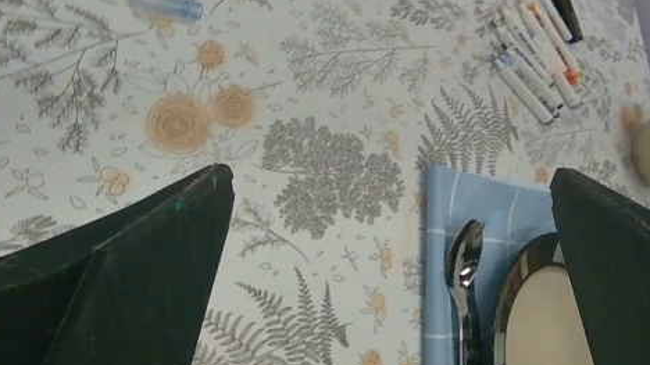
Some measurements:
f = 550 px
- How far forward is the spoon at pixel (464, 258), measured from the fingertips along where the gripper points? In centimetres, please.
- 11.5 cm
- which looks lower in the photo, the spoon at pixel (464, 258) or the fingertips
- the spoon at pixel (464, 258)
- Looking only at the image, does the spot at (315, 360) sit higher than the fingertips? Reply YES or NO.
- NO
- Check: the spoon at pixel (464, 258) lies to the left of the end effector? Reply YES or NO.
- NO
